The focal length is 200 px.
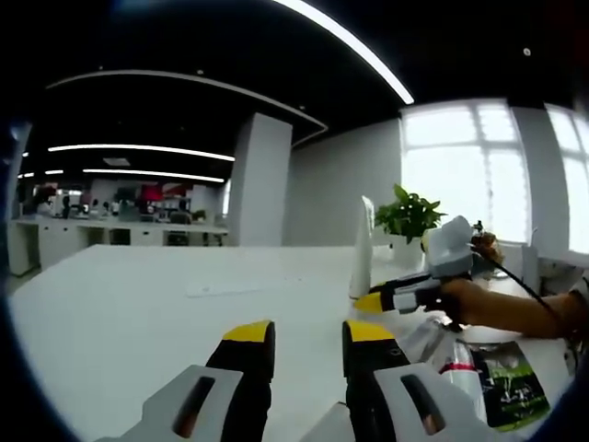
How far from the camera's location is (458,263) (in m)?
0.179

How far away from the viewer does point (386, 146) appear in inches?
96.93

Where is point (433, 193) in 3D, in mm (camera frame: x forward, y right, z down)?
(1960, 1591, -475)

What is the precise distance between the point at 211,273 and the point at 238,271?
0.274 ft

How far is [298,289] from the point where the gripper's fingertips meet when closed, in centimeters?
29.4

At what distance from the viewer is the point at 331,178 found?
10.789 feet

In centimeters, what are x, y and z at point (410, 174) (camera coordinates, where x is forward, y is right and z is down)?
(220.3, 141.2, -76.5)

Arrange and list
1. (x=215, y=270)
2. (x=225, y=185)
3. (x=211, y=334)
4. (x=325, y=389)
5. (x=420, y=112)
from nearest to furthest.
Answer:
1. (x=325, y=389)
2. (x=211, y=334)
3. (x=215, y=270)
4. (x=420, y=112)
5. (x=225, y=185)

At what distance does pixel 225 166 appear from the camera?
15.568ft

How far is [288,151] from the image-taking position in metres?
3.080

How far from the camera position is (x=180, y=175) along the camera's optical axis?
4.065m

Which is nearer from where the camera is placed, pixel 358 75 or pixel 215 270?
pixel 215 270

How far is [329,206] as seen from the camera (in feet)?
10.866

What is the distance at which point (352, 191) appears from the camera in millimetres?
2953

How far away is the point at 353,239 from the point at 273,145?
196.0 centimetres

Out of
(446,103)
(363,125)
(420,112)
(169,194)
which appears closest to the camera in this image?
(446,103)

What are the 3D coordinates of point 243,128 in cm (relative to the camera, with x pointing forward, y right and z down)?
(294.2, -104.4, -181.8)

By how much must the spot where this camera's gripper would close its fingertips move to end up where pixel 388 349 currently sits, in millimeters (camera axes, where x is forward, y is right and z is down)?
(-53, 41, 3)

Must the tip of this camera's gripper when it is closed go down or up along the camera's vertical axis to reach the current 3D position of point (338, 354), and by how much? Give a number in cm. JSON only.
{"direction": "down", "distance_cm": 8.6}

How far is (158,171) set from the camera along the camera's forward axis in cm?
367.7

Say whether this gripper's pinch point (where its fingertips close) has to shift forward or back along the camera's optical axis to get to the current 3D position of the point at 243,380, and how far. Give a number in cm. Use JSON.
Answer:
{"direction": "back", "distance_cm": 7.0}

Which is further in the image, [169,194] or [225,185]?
[225,185]

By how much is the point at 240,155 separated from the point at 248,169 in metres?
0.433

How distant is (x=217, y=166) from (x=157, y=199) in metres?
1.811

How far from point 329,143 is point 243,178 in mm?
1754

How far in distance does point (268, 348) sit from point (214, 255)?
67.3cm

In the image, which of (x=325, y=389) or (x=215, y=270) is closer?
(x=325, y=389)
